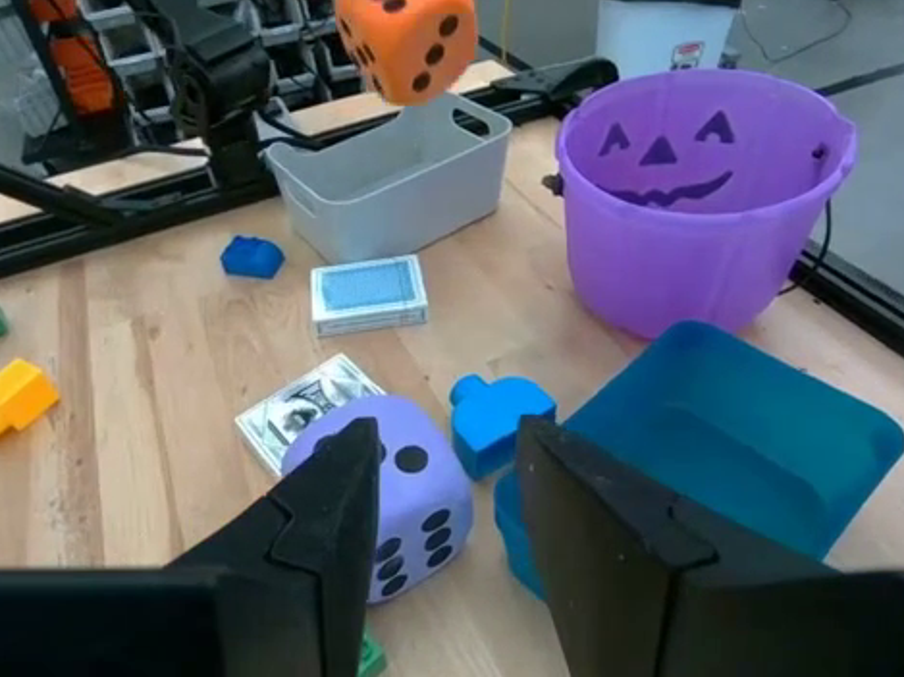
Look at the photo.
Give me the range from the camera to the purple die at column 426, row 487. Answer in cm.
The depth is 30 cm.
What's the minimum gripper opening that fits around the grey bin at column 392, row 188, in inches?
About 8 in.
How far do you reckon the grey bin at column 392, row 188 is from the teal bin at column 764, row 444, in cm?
Best guess: 32 cm.
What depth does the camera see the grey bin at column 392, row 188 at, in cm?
I'd estimate 50 cm.
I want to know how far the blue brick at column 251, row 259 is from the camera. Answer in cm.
Somewhere near 55 cm.
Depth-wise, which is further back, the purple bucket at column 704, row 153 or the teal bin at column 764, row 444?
The more distant is the purple bucket.
